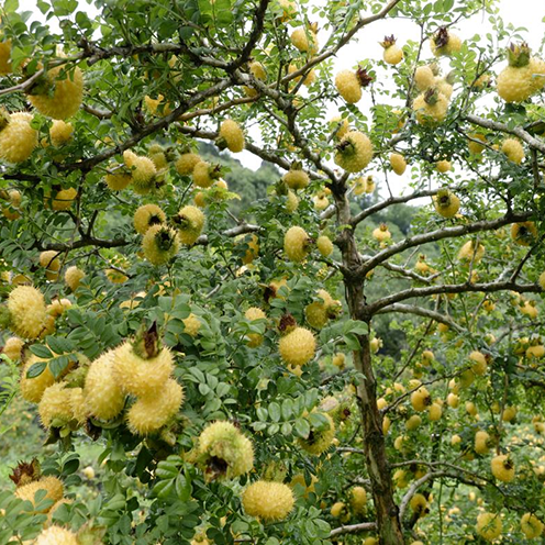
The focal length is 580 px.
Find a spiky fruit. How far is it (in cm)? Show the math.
Location: (103, 389)
Edges: (101, 354), (104, 419)
Apparent size = sqrt((104 - 101)^2 + (419 - 354)^2) = 65 px
Real size: about 3.9 cm
Distance from the camera = focal length * real size / apparent size = 580 * 3.9 / 65 = 34.8 cm
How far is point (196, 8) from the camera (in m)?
0.45
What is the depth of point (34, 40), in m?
0.38
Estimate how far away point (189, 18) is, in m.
0.47
